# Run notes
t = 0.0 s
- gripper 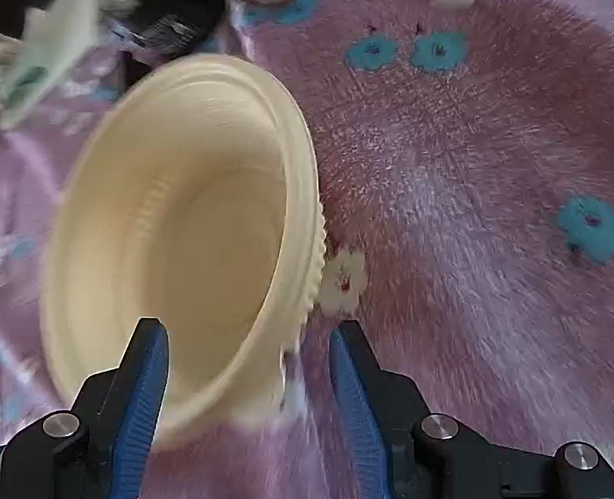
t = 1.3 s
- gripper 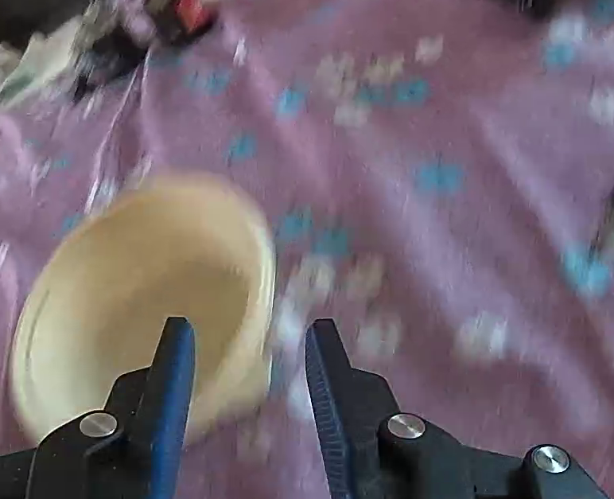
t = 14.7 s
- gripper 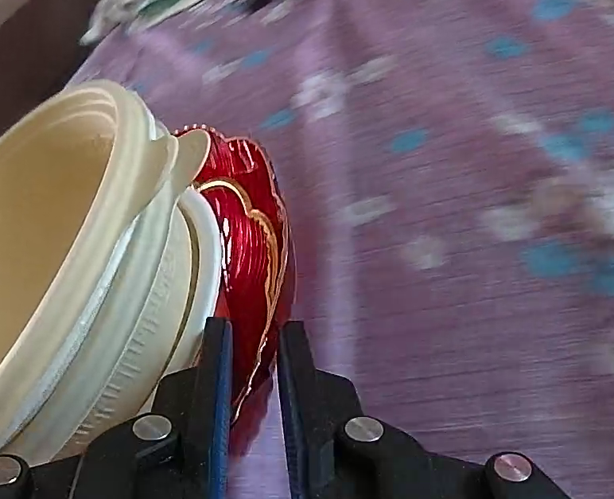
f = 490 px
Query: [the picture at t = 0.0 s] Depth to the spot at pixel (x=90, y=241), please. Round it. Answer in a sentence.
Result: Relative to the camera, the spot at pixel (x=90, y=241) sits at a depth of 21 cm.
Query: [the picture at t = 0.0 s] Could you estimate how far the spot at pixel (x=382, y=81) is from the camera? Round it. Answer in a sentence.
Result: The range from the camera to the spot at pixel (x=382, y=81) is 19 cm.
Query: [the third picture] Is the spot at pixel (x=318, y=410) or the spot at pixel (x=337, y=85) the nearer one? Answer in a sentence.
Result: Between the spot at pixel (x=318, y=410) and the spot at pixel (x=337, y=85), the one closer to the camera is the spot at pixel (x=318, y=410).
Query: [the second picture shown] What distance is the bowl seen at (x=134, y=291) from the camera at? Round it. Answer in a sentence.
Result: From the look of it, the bowl seen at (x=134, y=291) is 21 cm from the camera.
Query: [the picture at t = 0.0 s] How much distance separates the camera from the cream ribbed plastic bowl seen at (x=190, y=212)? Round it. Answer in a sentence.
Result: Looking through the camera, the cream ribbed plastic bowl seen at (x=190, y=212) is about 22 cm away.
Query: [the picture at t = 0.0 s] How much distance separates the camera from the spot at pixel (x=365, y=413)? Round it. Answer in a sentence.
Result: The estimated depth of the spot at pixel (x=365, y=413) from the camera is 9 cm.
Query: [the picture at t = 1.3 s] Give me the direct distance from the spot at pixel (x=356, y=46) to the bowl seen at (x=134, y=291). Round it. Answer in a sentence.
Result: The straight-line distance between the spot at pixel (x=356, y=46) and the bowl seen at (x=134, y=291) is 24 cm.
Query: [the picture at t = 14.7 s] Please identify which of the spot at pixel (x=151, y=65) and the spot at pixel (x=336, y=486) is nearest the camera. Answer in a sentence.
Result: Of the spot at pixel (x=151, y=65) and the spot at pixel (x=336, y=486), the shallower in depth is the spot at pixel (x=336, y=486).
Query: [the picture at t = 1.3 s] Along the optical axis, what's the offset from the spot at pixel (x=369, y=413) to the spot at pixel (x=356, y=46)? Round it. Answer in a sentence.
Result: The spot at pixel (x=356, y=46) is more remote from the camera than the spot at pixel (x=369, y=413) by 25 cm.
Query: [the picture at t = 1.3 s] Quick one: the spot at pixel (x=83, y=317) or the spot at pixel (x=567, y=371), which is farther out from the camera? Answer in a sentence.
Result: Comparing the spot at pixel (x=567, y=371) with the spot at pixel (x=83, y=317), the object at greater depth is the spot at pixel (x=83, y=317).
